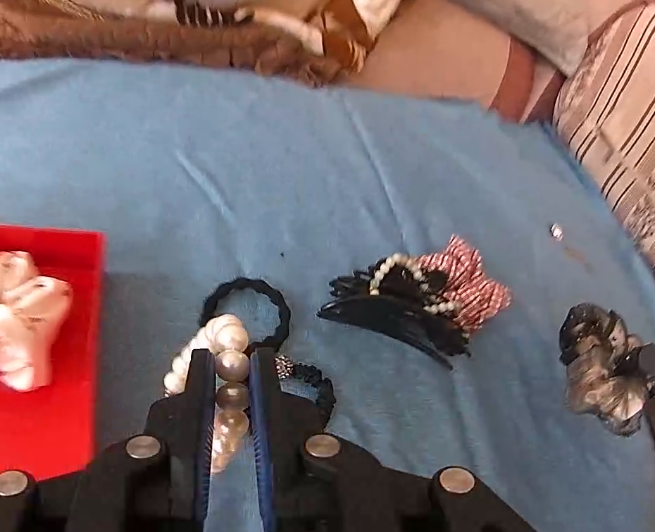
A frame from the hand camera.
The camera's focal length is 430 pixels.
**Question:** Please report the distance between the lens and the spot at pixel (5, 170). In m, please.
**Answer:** About 0.245 metres.

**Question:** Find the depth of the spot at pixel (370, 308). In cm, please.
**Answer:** About 27.3 centimetres.

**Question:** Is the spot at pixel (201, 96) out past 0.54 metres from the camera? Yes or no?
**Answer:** No.

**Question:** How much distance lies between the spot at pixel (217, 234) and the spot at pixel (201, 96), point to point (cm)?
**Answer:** Straight line: 17.8 centimetres.

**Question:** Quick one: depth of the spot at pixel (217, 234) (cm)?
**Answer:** 29.0 centimetres from the camera.

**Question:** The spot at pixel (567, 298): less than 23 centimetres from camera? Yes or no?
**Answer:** No.

